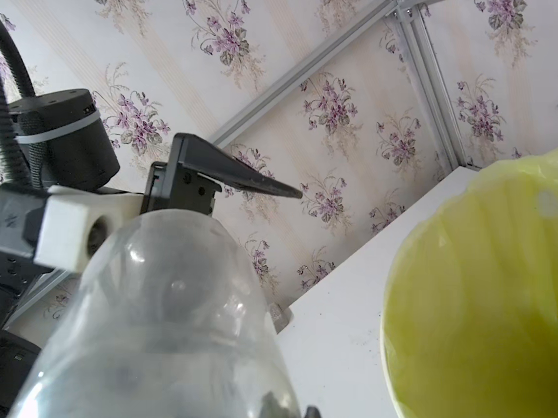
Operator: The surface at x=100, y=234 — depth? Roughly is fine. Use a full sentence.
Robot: The surface at x=100, y=234 lies at roughly 7 inches from the camera.
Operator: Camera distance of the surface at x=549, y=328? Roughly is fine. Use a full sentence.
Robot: The surface at x=549, y=328 sits 12 inches from the camera.
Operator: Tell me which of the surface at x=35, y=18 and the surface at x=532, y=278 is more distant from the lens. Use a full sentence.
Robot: Checking the surface at x=35, y=18 against the surface at x=532, y=278, the farther from the camera turns out to be the surface at x=35, y=18.
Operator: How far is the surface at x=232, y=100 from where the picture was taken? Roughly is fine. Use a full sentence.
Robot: In this image, the depth of the surface at x=232, y=100 is roughly 27 inches.
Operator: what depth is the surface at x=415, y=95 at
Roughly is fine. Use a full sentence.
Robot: Along the camera's viewing axis, the surface at x=415, y=95 is 30 inches out.
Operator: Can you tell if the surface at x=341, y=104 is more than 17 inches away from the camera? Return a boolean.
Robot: true
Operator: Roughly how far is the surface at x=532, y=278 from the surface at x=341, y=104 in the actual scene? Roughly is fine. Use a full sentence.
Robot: Measured in 3D, the distance from the surface at x=532, y=278 to the surface at x=341, y=104 is 21 inches.
